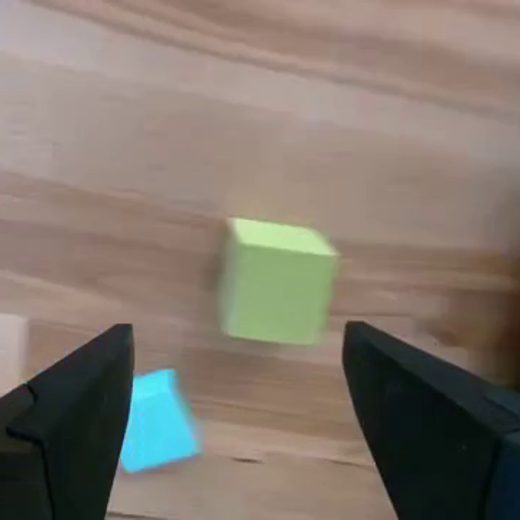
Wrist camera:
Question: Am I to the right of the green cube at pixel column 278, row 279, meaning I should slide left? Reply YES or NO.
Answer: NO

Question: Along the tool's pointing axis, how far past the tip is the green cube at pixel column 278, row 279? Measure in cm.
Answer: Roughly 3.1 cm

